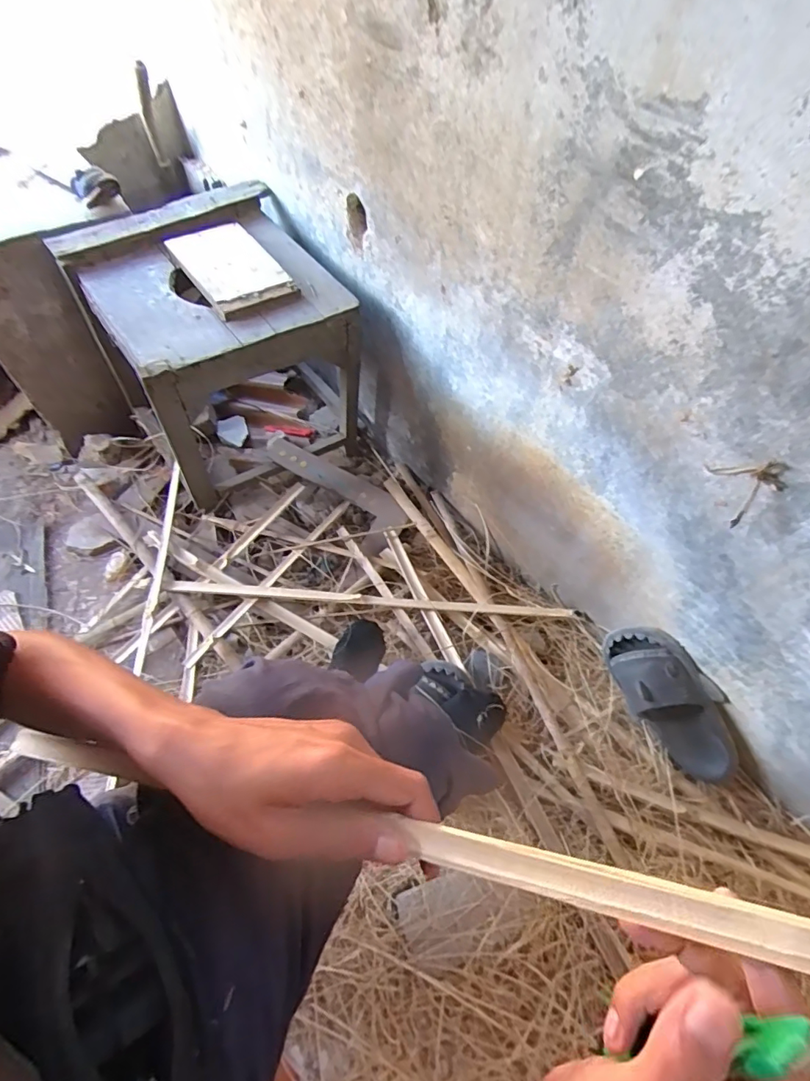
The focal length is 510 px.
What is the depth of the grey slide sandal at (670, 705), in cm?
86.6
